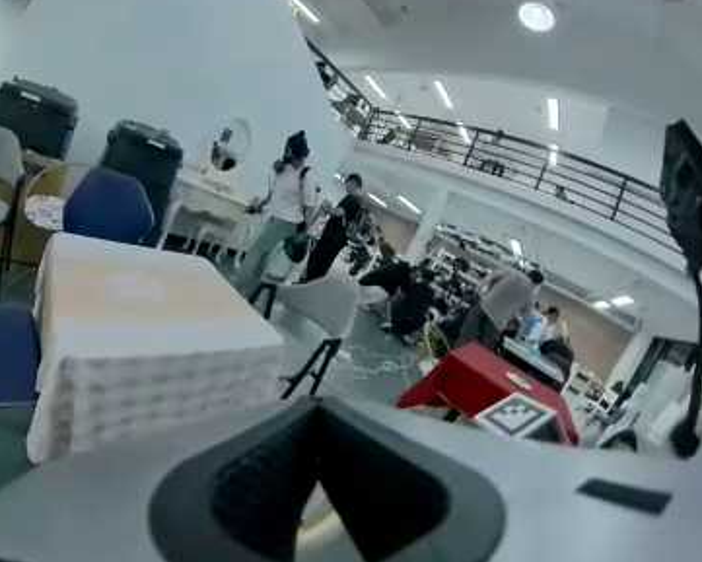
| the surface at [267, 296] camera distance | 1.51 m. |
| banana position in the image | Not visible. |
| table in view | Yes. |
